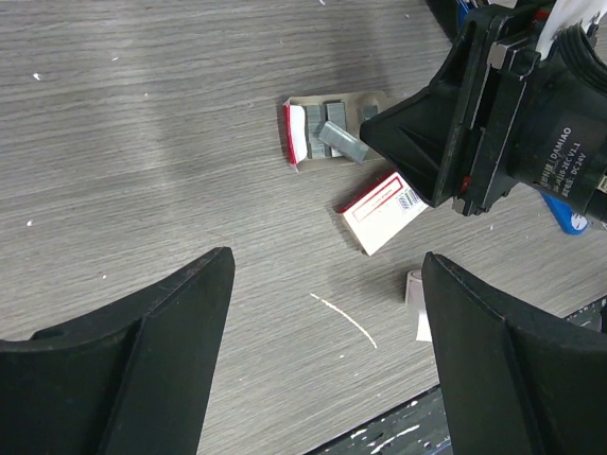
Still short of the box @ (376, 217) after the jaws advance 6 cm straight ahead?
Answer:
yep
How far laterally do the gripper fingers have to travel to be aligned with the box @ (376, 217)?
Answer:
3.2 cm to the right
